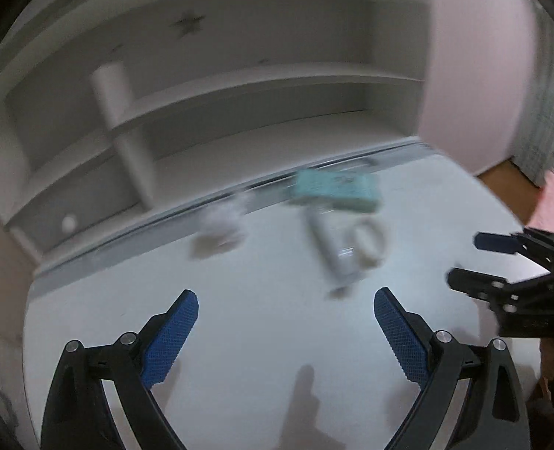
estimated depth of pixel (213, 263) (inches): 8.3
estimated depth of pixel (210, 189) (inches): 11.3
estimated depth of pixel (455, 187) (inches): 10.6
